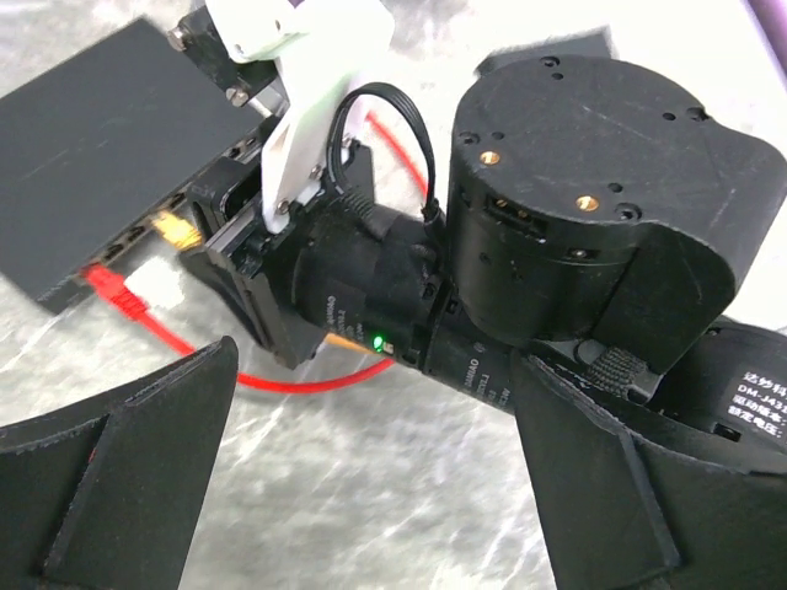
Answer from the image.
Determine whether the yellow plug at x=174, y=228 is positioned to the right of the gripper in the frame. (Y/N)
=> N.
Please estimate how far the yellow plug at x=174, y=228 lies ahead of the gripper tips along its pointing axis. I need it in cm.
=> Approx. 12 centimetres.
